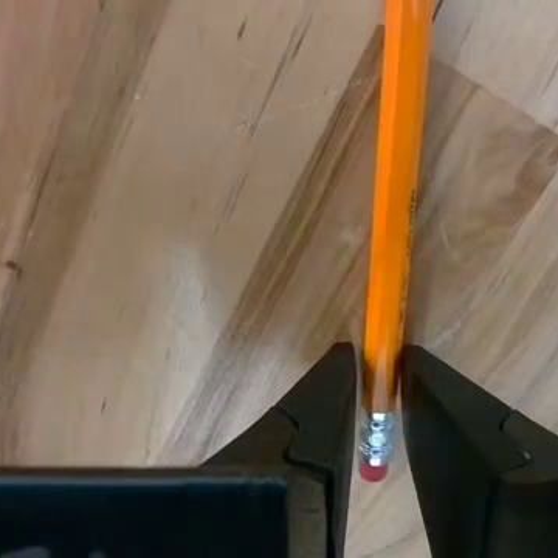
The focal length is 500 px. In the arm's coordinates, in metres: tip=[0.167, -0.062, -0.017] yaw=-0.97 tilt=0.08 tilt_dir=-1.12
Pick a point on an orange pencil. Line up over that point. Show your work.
Orange pencil: pixel (394, 202)
Going straight down, the gripper lands at: (383, 362)
Offset right in the picture ≈ 0.000 m
Offset up in the picture ≈ 0.037 m
Picture right, in the arm's axes = (cos(yaw), sin(yaw)) = (cos(-0.97), sin(-0.97)) = (0.565, -0.825)
Picture up, in the arm's axes = (-sin(yaw), cos(yaw)) = (0.825, 0.565)
Move = offset right · picture right + offset up · picture up = 0.000 · (0.565, -0.825) + 0.037 · (0.825, 0.565) = (0.031, 0.021) m
Goal = tip + move = (0.167, -0.062) + (0.031, 0.021) = (0.198, -0.041) m
Distance to move = √(0.031² + 0.021²) = 0.037 m
Lined up before the move (within 0.02 m)? 0.037 ≥ 0.02, so no
